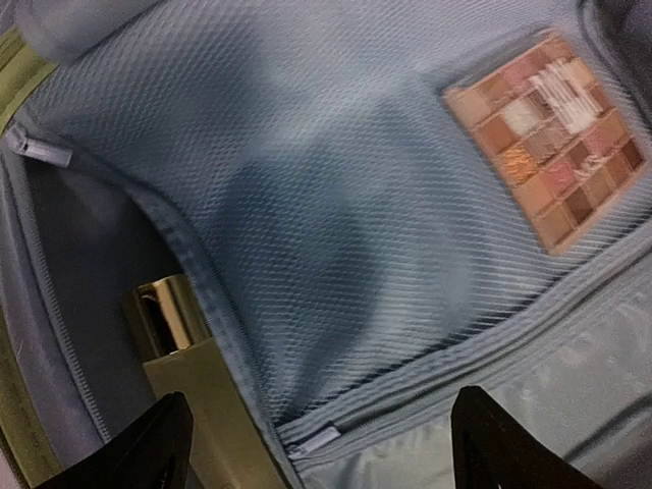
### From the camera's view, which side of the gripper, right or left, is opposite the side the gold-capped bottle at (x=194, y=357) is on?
right

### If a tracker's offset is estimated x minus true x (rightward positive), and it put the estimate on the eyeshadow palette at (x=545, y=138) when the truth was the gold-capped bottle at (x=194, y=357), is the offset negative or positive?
positive

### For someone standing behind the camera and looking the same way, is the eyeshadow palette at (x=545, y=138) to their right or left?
right

